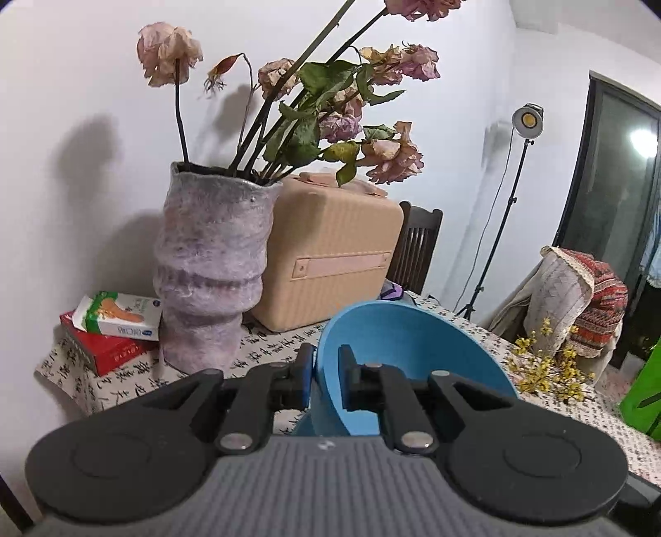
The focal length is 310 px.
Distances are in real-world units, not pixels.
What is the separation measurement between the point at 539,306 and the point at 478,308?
2.672 ft

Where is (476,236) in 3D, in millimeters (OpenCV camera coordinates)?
(945, -242, 1807)

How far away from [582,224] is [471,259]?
88.8 centimetres

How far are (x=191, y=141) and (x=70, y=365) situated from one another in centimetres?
38.3

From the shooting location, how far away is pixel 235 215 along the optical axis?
0.288 m

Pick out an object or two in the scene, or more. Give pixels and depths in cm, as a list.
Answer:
- red box (100, 352): 28.1 cm
- peach-coloured case (331, 257): 48.8 cm

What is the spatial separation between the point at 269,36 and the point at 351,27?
0.765ft

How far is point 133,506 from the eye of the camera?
33mm

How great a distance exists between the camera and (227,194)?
27.5cm

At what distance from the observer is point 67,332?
291mm

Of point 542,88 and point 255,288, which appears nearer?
point 255,288

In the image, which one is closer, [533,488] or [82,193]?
[533,488]

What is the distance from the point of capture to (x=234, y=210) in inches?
11.25

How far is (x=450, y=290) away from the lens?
196.6cm

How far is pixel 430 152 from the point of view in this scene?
105.5 centimetres

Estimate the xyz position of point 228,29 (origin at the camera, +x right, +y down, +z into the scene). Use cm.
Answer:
(-15.1, -36.8, 33.7)

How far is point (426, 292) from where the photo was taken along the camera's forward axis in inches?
68.32

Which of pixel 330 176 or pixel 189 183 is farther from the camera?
pixel 330 176
